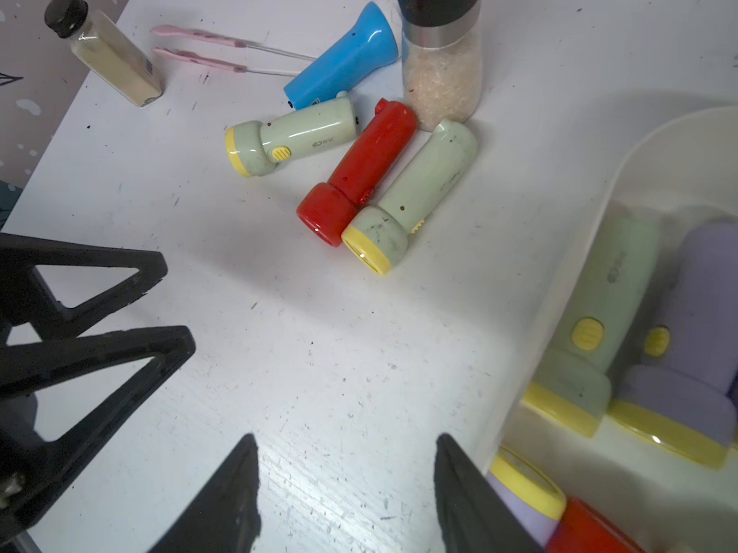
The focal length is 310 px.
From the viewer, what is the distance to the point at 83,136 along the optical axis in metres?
0.399

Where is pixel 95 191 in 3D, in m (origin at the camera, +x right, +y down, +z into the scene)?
(-0.350, -0.101, 0.369)

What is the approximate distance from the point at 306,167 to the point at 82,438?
0.827 feet

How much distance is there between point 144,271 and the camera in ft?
0.601

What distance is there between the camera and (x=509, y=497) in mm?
171

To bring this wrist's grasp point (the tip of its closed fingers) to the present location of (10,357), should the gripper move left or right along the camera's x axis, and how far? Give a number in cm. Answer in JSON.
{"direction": "left", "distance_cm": 10.9}

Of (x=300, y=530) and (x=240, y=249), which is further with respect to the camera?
(x=240, y=249)

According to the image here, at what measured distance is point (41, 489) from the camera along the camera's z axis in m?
0.102

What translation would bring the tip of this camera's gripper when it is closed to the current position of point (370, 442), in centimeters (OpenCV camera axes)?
(0.7, 6.7, 14.0)

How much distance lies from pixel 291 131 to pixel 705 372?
0.308 meters

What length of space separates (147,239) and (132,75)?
0.185 m

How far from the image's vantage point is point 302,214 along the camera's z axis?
243 millimetres

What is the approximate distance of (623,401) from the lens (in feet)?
0.590

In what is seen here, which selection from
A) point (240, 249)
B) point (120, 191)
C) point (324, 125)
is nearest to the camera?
point (324, 125)

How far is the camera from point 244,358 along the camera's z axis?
273mm

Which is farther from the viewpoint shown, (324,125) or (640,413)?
(324,125)

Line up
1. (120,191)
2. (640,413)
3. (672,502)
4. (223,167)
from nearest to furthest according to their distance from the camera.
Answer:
(640,413), (672,502), (223,167), (120,191)

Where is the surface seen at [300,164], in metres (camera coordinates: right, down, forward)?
(-0.070, -0.104, 0.304)

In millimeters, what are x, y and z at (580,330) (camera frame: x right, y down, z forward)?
(118, 28, 184)

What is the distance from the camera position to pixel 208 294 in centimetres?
29.6

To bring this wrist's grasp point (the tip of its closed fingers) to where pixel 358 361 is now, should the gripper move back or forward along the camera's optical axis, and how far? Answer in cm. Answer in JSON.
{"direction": "forward", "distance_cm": 15.5}

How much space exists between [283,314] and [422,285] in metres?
0.123

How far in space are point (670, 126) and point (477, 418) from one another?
189 millimetres

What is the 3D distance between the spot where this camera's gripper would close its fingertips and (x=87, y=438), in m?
0.105

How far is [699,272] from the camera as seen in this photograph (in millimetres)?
183

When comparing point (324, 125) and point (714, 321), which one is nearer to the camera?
point (714, 321)

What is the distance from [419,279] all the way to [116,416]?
0.202m
